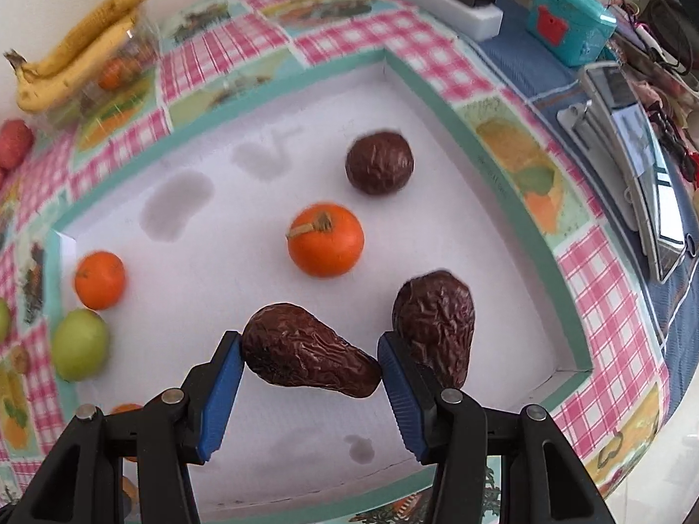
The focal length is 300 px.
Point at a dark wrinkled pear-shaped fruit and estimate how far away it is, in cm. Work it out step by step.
Position in the image: (289, 347)
Endpoints: (290, 386), (331, 328)
Apparent size = sqrt((331 - 290)**2 + (386 - 328)**2) = 71 px
Physical size ~ 2.6 cm
Distance = focal length * physical size / apparent size = 300 * 2.6 / 71 = 11.0 cm
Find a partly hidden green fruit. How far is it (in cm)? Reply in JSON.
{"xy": [80, 341], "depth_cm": 13.9}
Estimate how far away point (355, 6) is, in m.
0.218
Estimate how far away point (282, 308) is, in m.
0.113
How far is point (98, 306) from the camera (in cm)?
15.6
